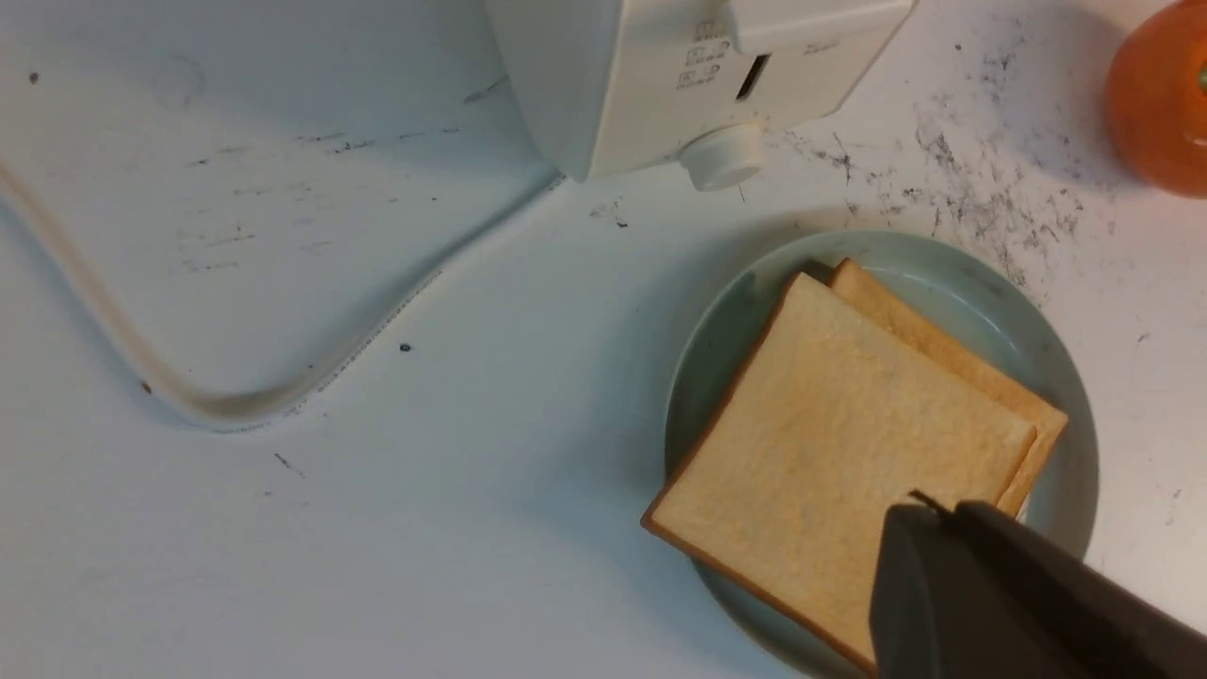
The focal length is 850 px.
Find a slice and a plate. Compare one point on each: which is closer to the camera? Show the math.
Slice: at (849, 425), depth: about 32.6 cm
Plate: at (932, 274), depth: about 37.6 cm
Compare the depths: 32.6 < 37.6
Answer: slice
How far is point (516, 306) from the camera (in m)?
0.346
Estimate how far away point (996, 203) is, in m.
0.392
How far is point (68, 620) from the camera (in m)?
0.301
